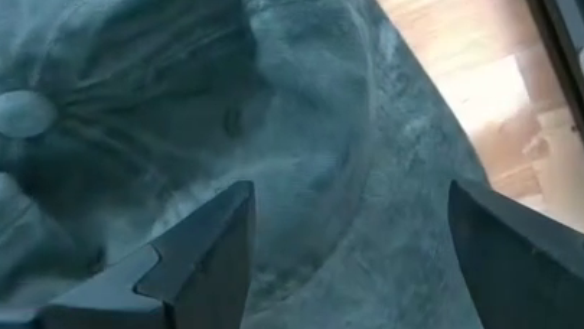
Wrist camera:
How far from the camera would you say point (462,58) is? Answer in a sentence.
It's about 18.2 centimetres away.

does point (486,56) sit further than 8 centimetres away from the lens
yes

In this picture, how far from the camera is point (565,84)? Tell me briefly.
Approximately 17.6 centimetres.

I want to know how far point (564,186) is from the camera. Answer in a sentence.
It's roughly 18.3 centimetres from the lens.

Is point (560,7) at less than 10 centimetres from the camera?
no

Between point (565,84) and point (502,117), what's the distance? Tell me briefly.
2.7 centimetres

